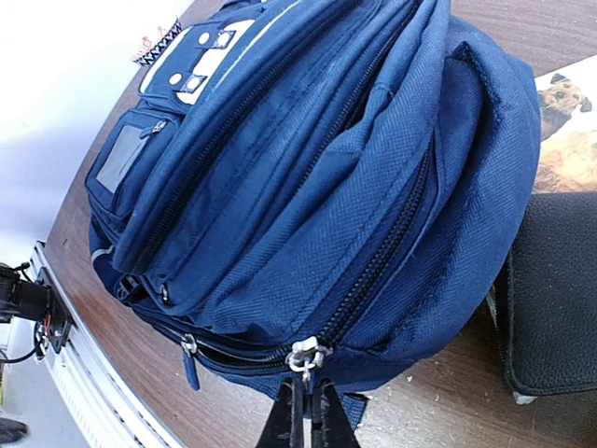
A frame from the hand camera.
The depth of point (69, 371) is 32.8 cm.
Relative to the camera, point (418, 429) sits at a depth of 16.3 cm.
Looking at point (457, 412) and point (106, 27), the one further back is point (106, 27).
